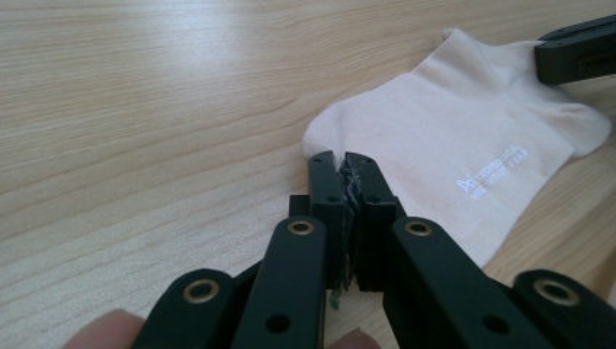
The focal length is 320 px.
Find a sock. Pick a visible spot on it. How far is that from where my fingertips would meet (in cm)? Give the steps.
Where the fingertips would meet: at (335, 195), depth ≈ 11.4 cm
Sock: at (469, 133), depth ≈ 14.4 cm
Forward = object depth − fingertip depth = 14.4 − 11.4 = 3.0 cm
Right of the fingertips ≈ 6.5 cm
Down from the fingertips ≈ -2.7 cm
Distance = √(forward² + right² + down²) = √(3.0² + 6.5² + (-2.7)²) = 7.7 cm
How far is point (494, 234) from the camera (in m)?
0.12
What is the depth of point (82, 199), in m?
0.10
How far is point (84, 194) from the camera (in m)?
0.10
